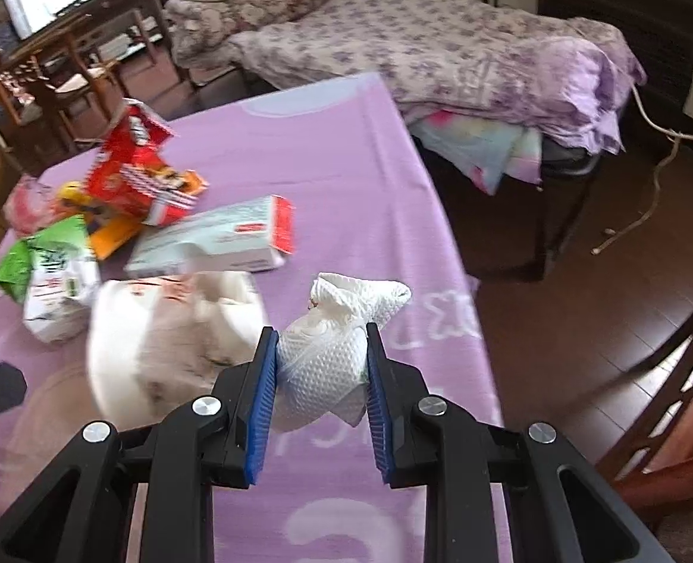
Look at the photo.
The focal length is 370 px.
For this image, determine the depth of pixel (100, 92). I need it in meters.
0.983 m
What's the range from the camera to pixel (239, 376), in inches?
3.7 in
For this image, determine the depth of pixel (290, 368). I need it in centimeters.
10.6 cm
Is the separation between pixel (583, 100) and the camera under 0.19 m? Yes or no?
no
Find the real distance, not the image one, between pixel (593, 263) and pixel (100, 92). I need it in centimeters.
164.7 cm
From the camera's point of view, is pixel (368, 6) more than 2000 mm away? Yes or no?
no
